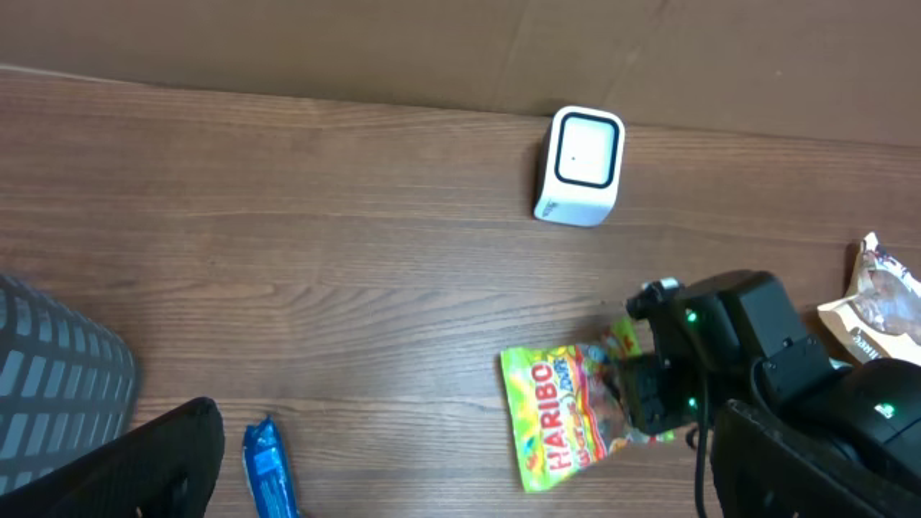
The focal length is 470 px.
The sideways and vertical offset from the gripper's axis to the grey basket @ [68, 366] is 11.2 inches to the left and 5.6 inches down.
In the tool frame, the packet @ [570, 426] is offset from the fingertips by 4.5 inches to the right, 12.3 inches down and 11.9 inches forward.
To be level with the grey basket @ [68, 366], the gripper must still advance 7.6 inches.
